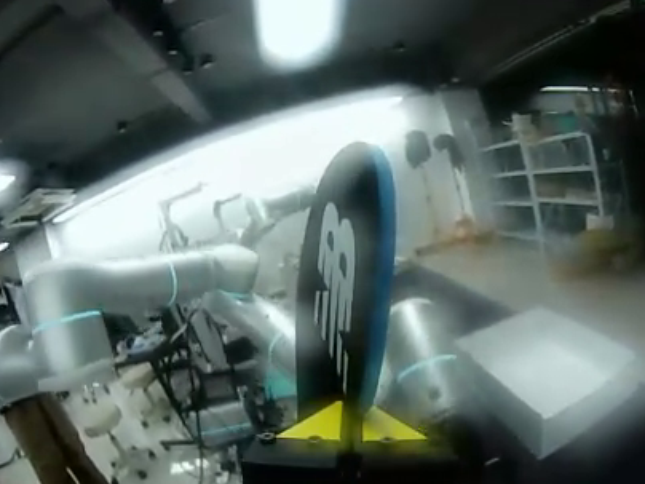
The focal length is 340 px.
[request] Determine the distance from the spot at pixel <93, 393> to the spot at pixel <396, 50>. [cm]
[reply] 624.1 cm
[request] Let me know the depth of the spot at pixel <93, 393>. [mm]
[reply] 3246 mm
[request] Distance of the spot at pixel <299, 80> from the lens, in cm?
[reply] 454.3 cm
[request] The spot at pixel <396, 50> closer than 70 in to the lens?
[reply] nope
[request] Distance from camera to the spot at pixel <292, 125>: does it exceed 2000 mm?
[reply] yep
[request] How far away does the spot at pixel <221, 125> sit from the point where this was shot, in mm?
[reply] 4527 mm
